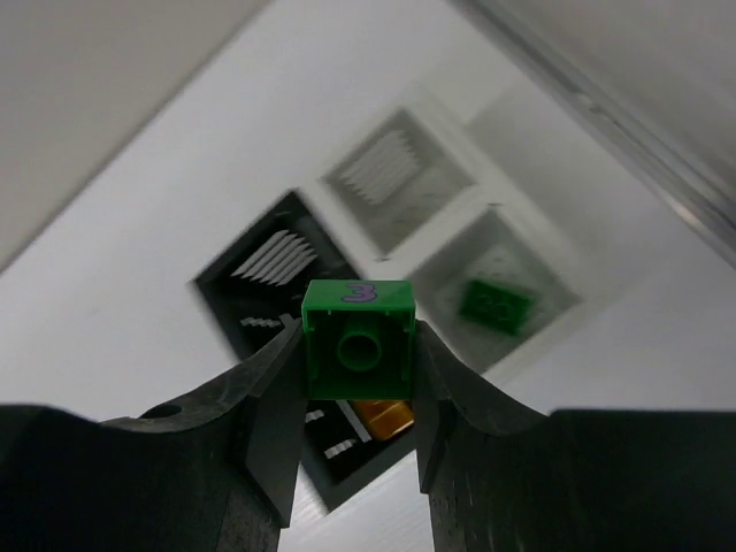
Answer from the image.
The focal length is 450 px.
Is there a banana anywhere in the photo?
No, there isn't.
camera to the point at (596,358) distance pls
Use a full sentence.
The depth of the point at (596,358) is 0.356 metres.
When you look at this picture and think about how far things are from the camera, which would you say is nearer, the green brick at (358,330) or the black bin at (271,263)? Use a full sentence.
Of the green brick at (358,330) and the black bin at (271,263), the shallower in depth is the green brick.
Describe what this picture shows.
A dark gripper holds a green brick marked with a purple 3 above a black bin and a white bin on a pale surface, with an orange object in the black bin and another green object in the white one.
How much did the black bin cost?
I can't tell the black bin's price from a photo.
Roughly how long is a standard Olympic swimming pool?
About 50 metres.
